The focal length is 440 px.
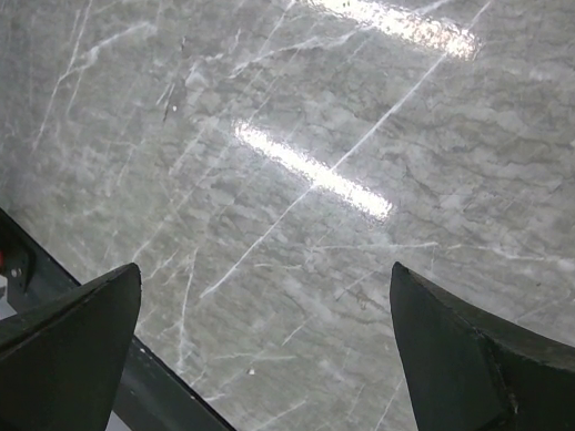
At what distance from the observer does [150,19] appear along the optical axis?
0.380 meters

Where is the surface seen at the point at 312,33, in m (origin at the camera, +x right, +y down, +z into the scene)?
(0.017, -0.126, 0.304)

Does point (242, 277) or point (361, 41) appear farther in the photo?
point (242, 277)

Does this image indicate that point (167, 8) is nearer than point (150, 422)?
Yes

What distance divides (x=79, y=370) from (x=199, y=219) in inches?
11.49

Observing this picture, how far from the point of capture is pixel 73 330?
10.1 centimetres

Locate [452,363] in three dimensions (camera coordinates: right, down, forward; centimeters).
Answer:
(3.6, 3.3, 9.6)

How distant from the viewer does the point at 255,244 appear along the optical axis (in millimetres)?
363

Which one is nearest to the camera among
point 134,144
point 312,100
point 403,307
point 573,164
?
point 403,307

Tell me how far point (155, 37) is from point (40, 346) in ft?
1.153

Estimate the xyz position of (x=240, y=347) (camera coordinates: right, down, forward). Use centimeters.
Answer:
(-4.3, 12.0, 39.4)

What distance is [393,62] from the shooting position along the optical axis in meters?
0.278

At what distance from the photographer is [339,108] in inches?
11.92

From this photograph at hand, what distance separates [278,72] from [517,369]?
0.288 meters

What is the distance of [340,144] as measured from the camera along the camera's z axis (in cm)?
30.8

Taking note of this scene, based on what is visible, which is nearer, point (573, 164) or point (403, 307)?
point (403, 307)

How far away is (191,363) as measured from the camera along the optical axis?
0.434 meters

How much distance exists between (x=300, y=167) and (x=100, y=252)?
0.278m

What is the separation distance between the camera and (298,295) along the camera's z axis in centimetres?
35.0

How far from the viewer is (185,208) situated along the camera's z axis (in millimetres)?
398

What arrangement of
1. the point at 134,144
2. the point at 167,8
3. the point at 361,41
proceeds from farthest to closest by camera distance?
the point at 134,144
the point at 167,8
the point at 361,41

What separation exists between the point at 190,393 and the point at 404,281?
1.233ft

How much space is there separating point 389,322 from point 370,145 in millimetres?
126
